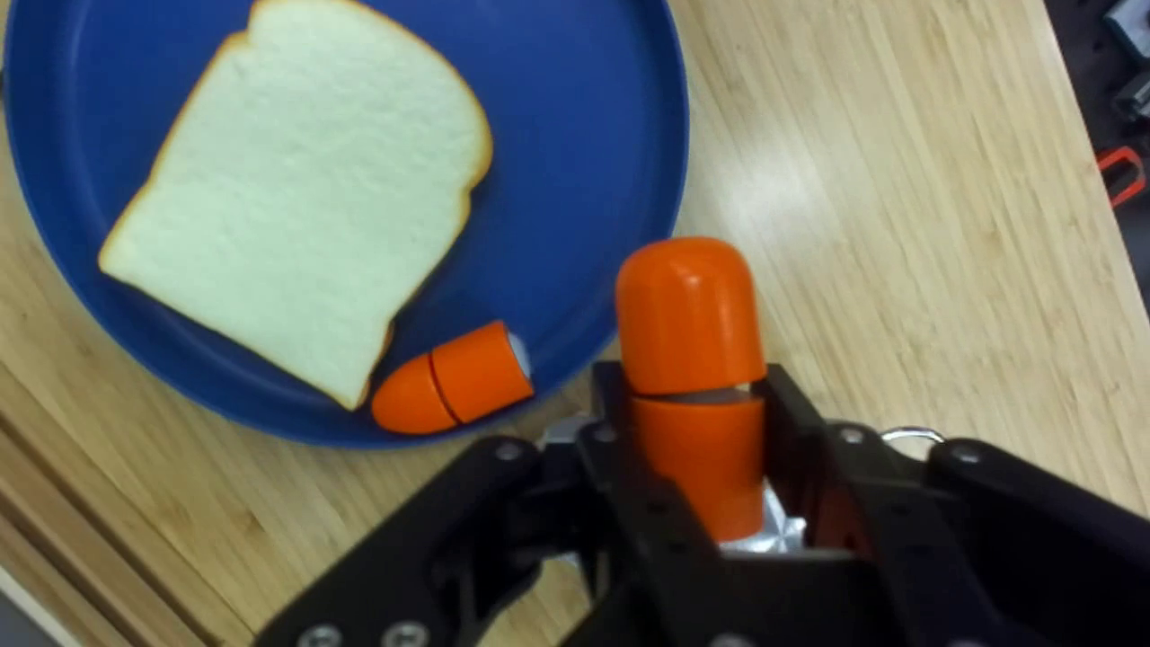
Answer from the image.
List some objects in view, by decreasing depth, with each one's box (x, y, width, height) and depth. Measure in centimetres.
- blue plate: [4, 0, 684, 448]; 25.9 cm
- white bread slice: [99, 0, 392, 409]; 24.1 cm

